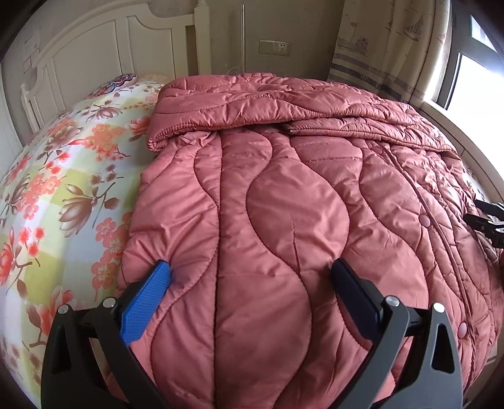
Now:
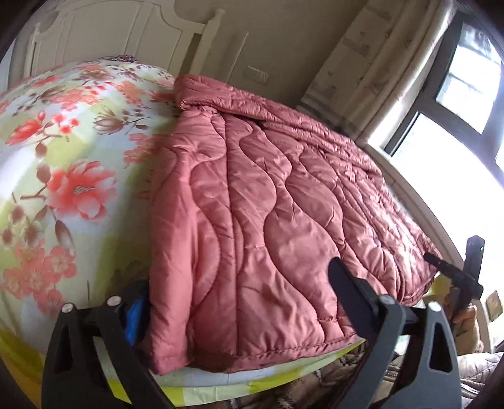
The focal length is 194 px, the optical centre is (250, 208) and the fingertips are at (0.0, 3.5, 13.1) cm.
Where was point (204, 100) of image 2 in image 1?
[181, 126]
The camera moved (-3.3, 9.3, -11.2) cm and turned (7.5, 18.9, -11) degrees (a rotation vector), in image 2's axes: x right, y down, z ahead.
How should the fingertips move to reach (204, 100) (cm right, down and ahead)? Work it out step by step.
Match in image 1: (181, 126)
Lens distortion: large, but it mostly cancels out here
Corrected for the turn = (181, 126) rotated by (-7.5, -18.9, 11) degrees = (121, 124)
Shift in x = 121 - 204 = -83 px
Pixels from centre = 121 - 250 = -129 px
Depth = (focal length * move right - pixels from centre * move ahead) / shift = (194 * (-3.3) - (-129) * (-11.2)) / (-83) = (-640.2 - 1444.8) / (-83) = -2085 / (-83) = 25.1 cm
Right of the camera ≈ -6.9 cm
Down from the camera ≈ -16.2 cm
From the fingertips = (right, down, depth) - fingertips = (-6.9, -16.2, 25.1) - (0.0, 3.5, 13.1) = (-6.9, -19.7, 12.0) cm
Between the fingers? no
